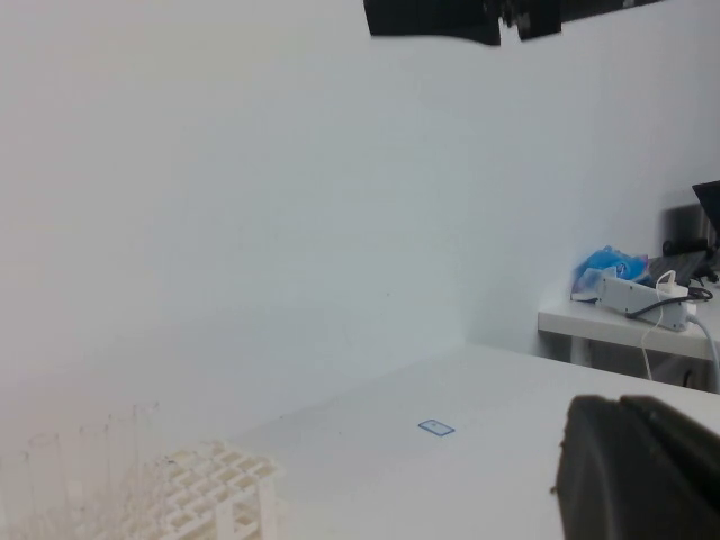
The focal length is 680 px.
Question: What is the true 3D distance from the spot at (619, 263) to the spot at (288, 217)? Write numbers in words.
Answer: Forty-eight centimetres.

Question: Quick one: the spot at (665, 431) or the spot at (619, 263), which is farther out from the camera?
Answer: The spot at (619, 263).

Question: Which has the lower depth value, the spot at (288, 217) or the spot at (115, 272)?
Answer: The spot at (115, 272).

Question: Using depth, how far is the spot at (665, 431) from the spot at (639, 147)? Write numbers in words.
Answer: Eighty-eight centimetres.

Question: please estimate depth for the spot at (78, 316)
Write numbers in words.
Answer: Forty-five centimetres.

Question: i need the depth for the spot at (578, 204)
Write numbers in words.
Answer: Eighty-three centimetres.

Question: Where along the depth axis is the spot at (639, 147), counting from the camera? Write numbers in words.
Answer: Eighty-nine centimetres.

